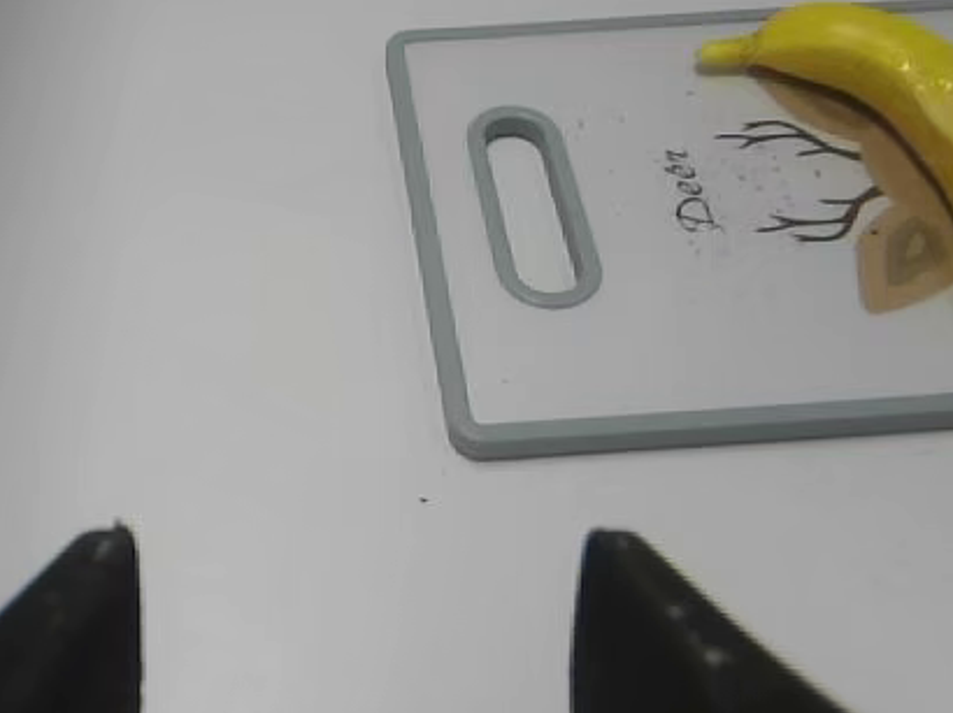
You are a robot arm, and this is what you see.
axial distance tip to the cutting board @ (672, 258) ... 0.32 m
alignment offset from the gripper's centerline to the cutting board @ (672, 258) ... right 0.13 m, then down 0.06 m
